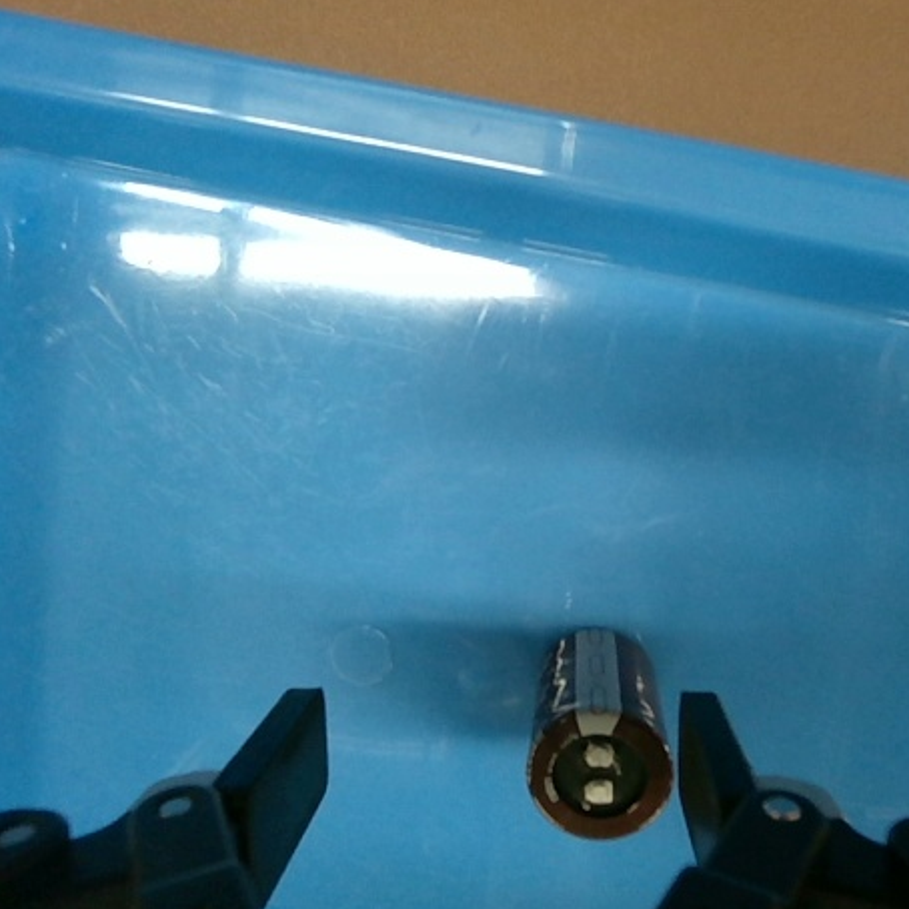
Toward the blue tray @ x=349, y=387, how far does the capacitor @ x=597, y=769 need to go in each camera direction: left/right, up/down, forward/back? (in inches) A rough figure will do. Positive means right and up and forward.
Answer: [-2, 3, 2]
Do you think the capacitor is narrow enough for the gripper fingers if they open to 2 in?
Answer: Yes.
